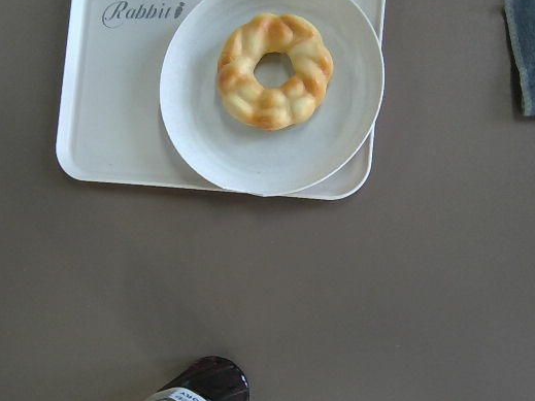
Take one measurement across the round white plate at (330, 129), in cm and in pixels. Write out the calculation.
Actual span: about 20.0 cm
Opposite edges: (160, 85), (383, 85)
Span in pixels = 383 - 160 = 223 px
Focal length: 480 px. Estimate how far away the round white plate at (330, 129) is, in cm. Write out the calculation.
Distance from the camera = focal length * actual span / span in pixels = 480 * 20.0 / 223 = 43.0 cm
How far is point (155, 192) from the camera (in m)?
0.467
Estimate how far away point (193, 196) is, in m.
0.458
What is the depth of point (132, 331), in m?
0.463
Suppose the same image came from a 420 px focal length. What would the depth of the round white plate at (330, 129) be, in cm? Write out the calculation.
Distance from the camera = focal length * actual span / span in pixels = 420 * 20.0 / 223 = 37.7 cm
